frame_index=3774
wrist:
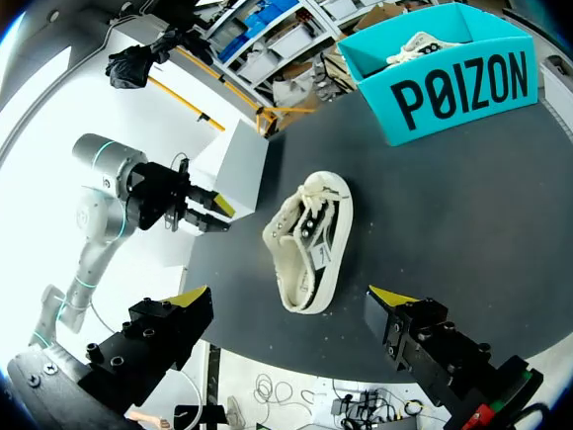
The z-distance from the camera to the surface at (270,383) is 105.1cm.
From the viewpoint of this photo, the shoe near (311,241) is 32.3cm away.
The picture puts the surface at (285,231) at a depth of 35.4cm.
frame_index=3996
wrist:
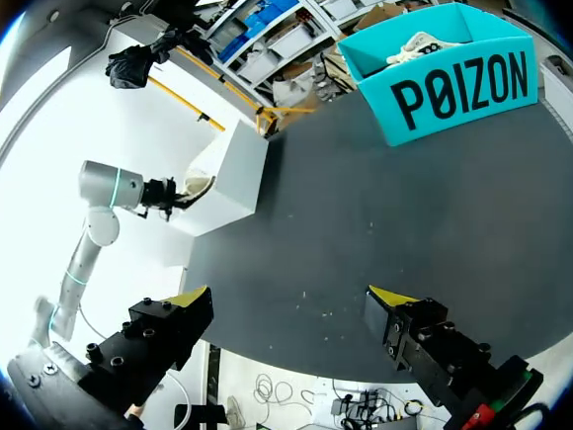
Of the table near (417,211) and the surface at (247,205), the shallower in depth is the table near (417,211).
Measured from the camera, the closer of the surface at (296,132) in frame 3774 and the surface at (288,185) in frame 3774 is the surface at (288,185) in frame 3774.
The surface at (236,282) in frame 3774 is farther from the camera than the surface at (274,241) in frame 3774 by 15.2cm.
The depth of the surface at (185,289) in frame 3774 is 68.5cm.
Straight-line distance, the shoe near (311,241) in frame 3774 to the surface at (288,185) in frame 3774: 23.5cm.
